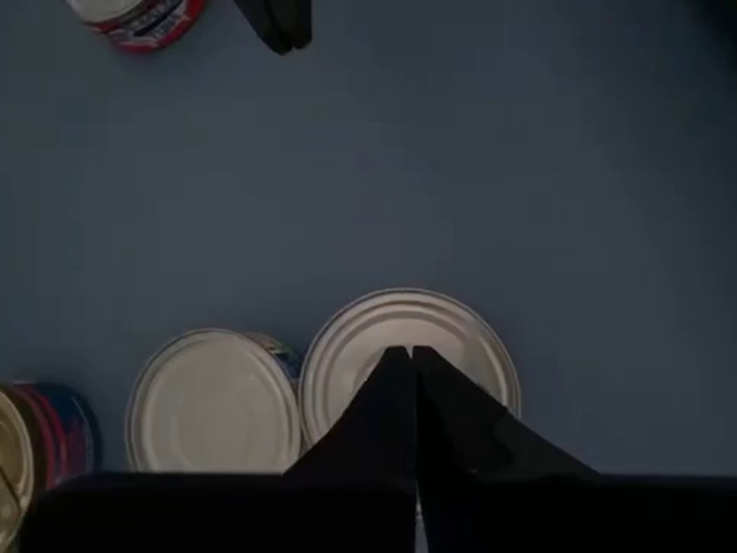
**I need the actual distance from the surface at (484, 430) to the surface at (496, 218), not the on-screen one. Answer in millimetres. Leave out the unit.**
165

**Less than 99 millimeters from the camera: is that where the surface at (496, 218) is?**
no

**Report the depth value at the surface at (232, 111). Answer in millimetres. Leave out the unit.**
265

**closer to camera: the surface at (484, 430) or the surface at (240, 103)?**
surface at (484, 430)

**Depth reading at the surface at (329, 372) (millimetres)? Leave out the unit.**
198

